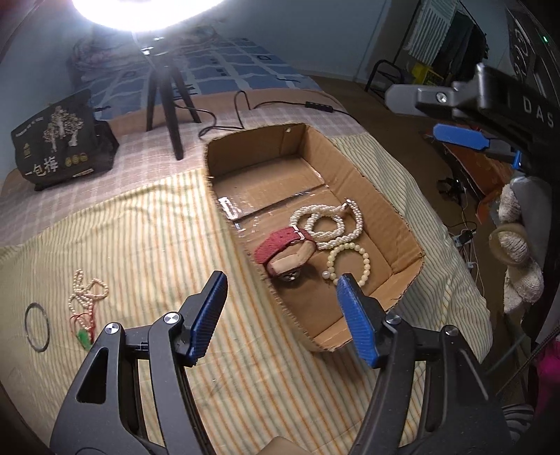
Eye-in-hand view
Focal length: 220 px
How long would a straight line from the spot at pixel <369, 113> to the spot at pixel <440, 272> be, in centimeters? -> Best guess: 140.6 centimeters.
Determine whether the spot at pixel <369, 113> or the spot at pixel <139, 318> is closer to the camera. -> The spot at pixel <139, 318>, it seems.
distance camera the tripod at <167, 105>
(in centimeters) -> It's 26.5 centimeters away.
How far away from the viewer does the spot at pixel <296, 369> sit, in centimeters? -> Roughly 18.3 centimeters.
